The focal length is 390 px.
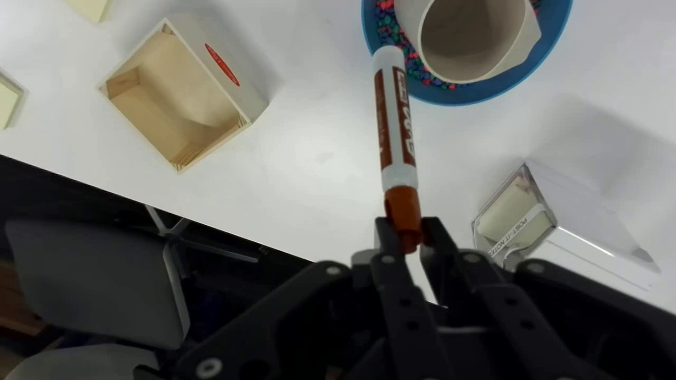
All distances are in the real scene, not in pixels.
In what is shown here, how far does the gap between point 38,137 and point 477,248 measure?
0.642m

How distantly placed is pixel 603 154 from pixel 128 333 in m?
1.257

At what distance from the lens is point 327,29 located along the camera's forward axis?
425 mm

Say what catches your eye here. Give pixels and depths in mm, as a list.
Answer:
- marker [395, 126]: 186 mm
- box [182, 89]: 489 mm

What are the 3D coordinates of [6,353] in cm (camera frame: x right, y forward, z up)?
(-103.2, 119.7, -49.8)

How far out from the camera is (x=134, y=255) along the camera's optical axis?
99.9 cm

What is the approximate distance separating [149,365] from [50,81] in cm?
86.7

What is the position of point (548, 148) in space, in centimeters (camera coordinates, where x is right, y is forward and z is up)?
(24.6, 45.9, 5.3)

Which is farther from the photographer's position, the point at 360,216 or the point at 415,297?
the point at 360,216

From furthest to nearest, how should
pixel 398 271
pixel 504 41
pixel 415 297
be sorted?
pixel 504 41 → pixel 398 271 → pixel 415 297

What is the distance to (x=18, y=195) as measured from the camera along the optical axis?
5.433 feet

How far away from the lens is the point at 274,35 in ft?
1.437

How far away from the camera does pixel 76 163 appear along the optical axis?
0.589 metres

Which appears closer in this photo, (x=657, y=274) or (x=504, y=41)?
(x=504, y=41)

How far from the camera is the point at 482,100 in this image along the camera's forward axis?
14.98 inches

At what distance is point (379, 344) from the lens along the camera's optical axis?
92mm

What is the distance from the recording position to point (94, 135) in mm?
556

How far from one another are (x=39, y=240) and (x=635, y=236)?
1302 mm
